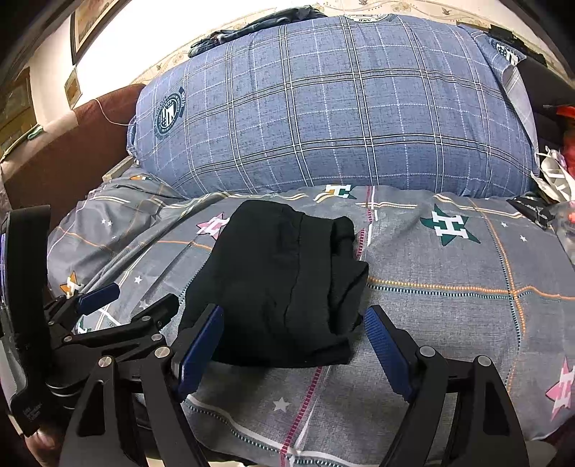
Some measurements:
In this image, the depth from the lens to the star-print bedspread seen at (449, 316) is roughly 7.6 in.
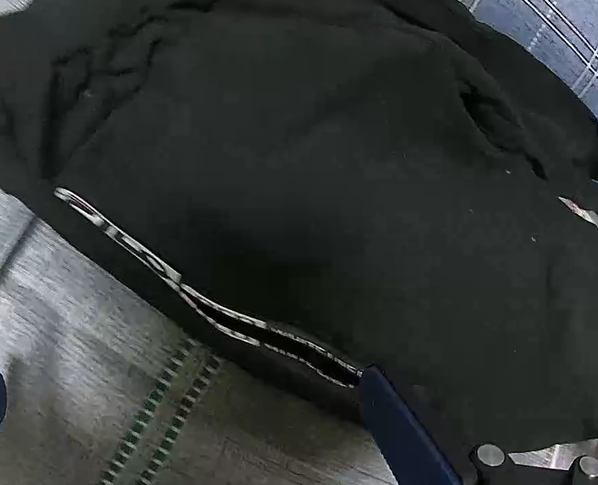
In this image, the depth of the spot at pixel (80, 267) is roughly 5.1 in.
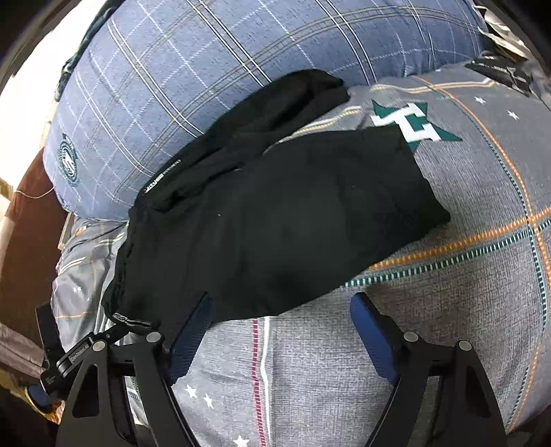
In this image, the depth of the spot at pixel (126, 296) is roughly 11.2 in.
